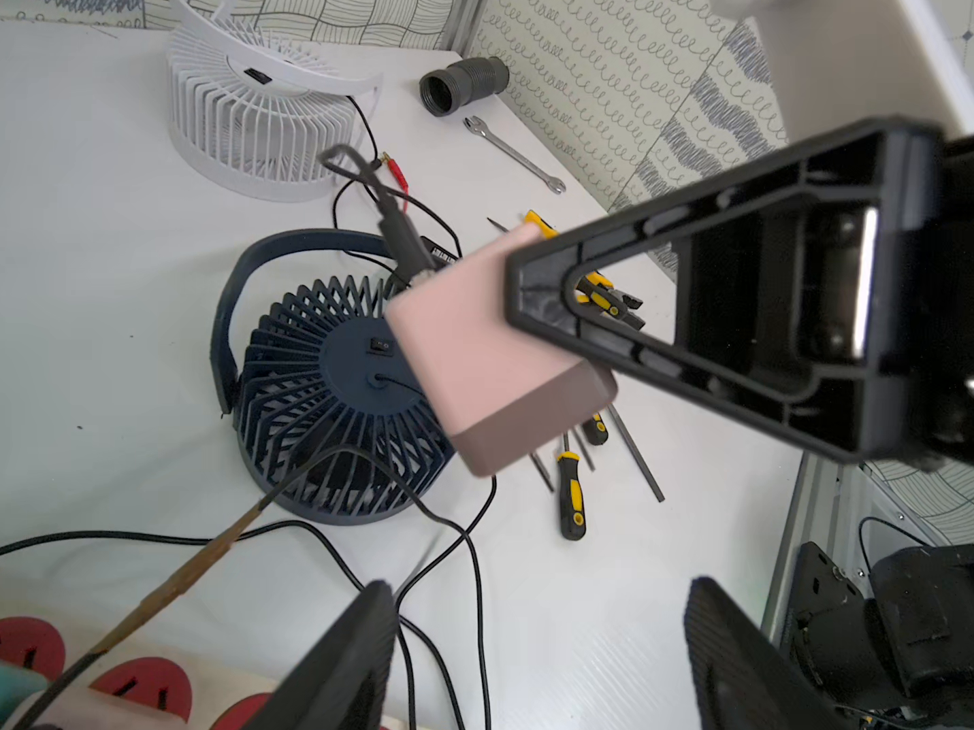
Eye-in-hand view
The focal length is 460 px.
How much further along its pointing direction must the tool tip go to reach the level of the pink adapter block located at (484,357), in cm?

3.0 centimetres along the approach axis.

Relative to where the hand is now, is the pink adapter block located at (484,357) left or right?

Pretty sure it's left.

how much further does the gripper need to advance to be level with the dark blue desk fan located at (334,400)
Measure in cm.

13.6 centimetres more.

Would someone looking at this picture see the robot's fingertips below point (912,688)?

No.

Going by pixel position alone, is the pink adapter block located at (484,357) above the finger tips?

Yes.

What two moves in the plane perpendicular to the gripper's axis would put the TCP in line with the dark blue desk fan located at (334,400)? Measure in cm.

Move 10.6 centimetres left and 4.2 centimetres down.

